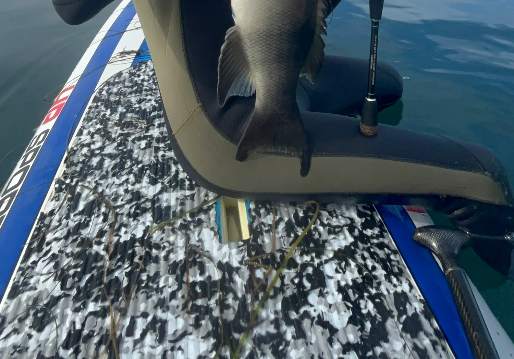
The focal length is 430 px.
Prompt: I need the width of the black rod butt at (369, 118). Give it in mm.
Response: 30

Prompt: Given the fish dorsal fin at (234, 69) and the black rod butt at (369, 118), return the one closer to the camera.
Response: fish dorsal fin

Prompt: Tell me how wide the fish dorsal fin at (234, 69) is. Give it in mm.
Response: 42

